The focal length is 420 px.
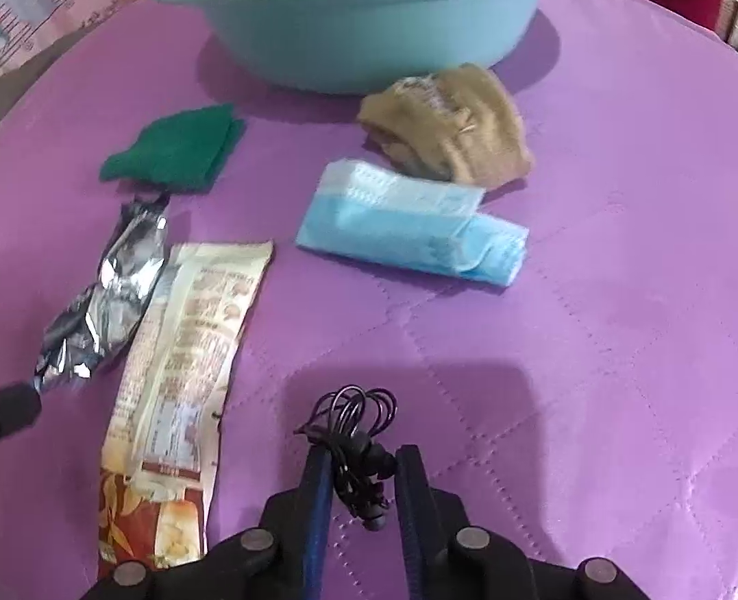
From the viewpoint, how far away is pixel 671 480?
116 millimetres

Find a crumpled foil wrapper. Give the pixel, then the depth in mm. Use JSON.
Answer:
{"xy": [111, 292], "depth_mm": 163}

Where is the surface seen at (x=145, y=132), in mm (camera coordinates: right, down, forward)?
(-141, -111, 229)

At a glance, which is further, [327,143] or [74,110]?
[74,110]

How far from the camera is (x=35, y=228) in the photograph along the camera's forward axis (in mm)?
218

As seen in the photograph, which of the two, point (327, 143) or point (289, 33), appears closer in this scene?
point (289, 33)

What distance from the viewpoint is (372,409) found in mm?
144

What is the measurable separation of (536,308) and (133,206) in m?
0.18

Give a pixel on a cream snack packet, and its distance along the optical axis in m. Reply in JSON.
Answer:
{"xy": [180, 374], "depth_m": 0.141}

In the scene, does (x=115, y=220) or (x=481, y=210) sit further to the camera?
(x=115, y=220)

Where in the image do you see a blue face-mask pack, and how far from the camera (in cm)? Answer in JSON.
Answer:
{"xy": [412, 223], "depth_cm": 14.5}

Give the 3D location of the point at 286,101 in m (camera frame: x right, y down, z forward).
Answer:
(-0.049, -0.123, 0.236)

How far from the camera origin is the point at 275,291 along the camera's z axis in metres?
0.17

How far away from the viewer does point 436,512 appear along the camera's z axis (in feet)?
0.28

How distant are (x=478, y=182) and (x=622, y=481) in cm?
12.8

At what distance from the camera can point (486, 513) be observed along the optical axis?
124mm

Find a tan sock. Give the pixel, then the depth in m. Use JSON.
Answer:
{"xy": [447, 127], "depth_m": 0.157}

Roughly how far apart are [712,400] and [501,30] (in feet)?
0.68

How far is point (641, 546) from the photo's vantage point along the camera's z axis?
0.11m

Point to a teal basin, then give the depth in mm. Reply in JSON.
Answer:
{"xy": [371, 12], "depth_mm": 156}

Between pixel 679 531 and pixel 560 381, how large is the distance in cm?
7.8

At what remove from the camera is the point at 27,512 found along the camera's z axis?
13.7 centimetres
